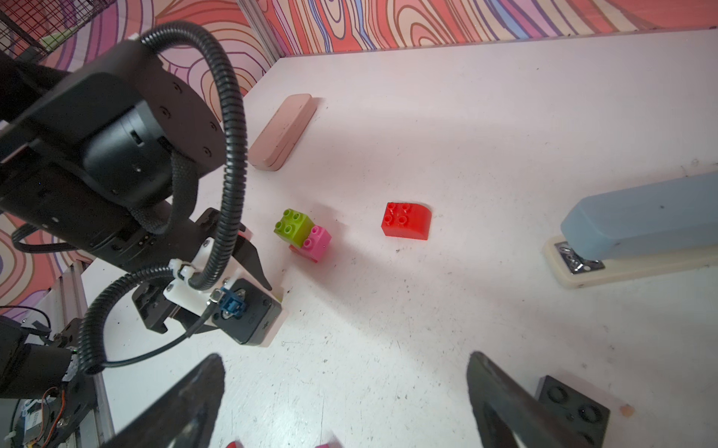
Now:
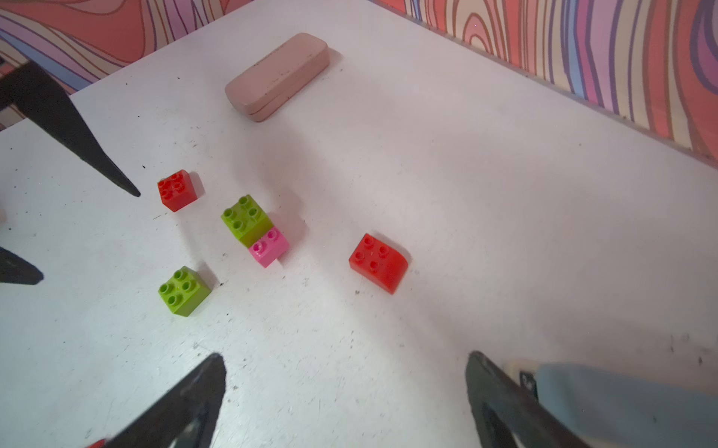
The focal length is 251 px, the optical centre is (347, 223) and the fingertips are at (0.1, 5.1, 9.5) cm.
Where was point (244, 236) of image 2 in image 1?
[295, 236]
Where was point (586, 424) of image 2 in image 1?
[613, 230]
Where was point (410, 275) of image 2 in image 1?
[436, 220]
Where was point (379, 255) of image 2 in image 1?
[404, 211]
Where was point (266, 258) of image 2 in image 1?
[316, 250]
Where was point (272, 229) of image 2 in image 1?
[314, 226]
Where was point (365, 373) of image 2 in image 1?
[427, 305]
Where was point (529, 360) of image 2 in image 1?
[559, 234]
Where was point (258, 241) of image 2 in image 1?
[307, 238]
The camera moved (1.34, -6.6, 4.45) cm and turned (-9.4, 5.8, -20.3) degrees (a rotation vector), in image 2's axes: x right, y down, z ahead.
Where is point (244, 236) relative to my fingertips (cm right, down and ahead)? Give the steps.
Same point in image 1: (295, 236)
Lens distortion: small
Without the rotation = (295, 236) rotated by (9.4, -5.8, 20.3) degrees = (274, 171)
Parallax in y = 171 − 236 = -65 px
Pixels from centre = 171 − 223 = -52 px
Depth = (focal length × move down − pixels from centre × move ahead) ÷ parallax = (251 × (-6.6) − (-52) × 4.45) ÷ (-65) = (-1656.6 − (-231.4)) ÷ (-65) = -1425.2 ÷ (-65) = 21.9 cm
Right of the camera = (x − centre x) × depth ÷ focal length = (244 − 347) × 21.9 ÷ 251 = -9.0 cm
Down from the camera = (y − centre y) × depth ÷ focal length = (236 − 223) × 21.9 ÷ 251 = 1.1 cm
From the fingertips = (right, down, depth) − fingertips = (-9.0, 1.1, 21.9) − (0.1, 5.1, 9.5) = (-9.1, -4.0, 12.4) cm
Between the fingers? no
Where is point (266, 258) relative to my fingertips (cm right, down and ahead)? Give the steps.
Same point in image 1: (316, 250)
Lens distortion: small
Without the rotation = (316, 250) rotated by (9.4, -5.8, 20.3) degrees = (290, 192)
Parallax in y = 192 − 258 = -66 px
Pixels from centre = 192 − 223 = -31 px
Depth = (focal length × move down − pixels from centre × move ahead) ÷ parallax = (251 × (-6.6) − (-31) × 4.45) ÷ (-66) = (-1656.6 − (-137.95)) ÷ (-66) = -1518.65 ÷ (-66) = 23.0 cm
Right of the camera ≈ -7.4 cm
Down from the camera ≈ 3.0 cm
From the fingertips = (right, down, depth) − fingertips = (-7.4, 3.0, 23.0) − (0.1, 5.1, 9.5) = (-7.5, -2.1, 13.5) cm
Between the fingers? no
